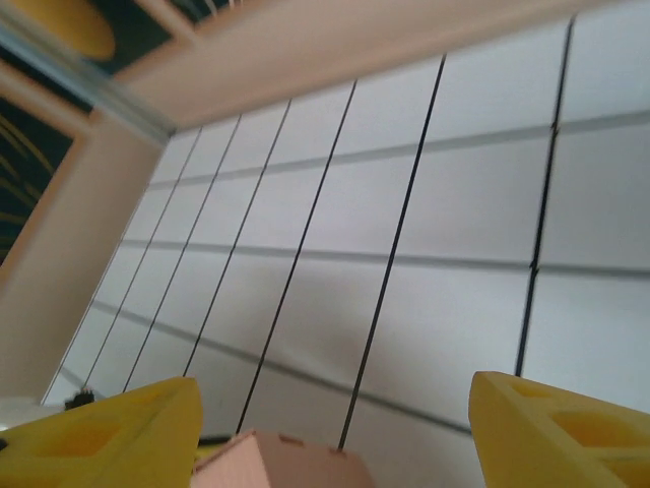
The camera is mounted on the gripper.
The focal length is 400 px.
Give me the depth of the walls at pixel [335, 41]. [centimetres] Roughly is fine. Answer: 43 centimetres.
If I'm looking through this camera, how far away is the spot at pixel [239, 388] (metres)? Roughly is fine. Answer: 0.34 metres.
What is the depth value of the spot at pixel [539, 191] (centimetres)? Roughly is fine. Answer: 26 centimetres.
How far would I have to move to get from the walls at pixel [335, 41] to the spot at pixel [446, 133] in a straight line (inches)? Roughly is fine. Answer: 7 inches.
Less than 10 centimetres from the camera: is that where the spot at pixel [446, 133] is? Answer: No.
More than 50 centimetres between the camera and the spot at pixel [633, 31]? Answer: No.
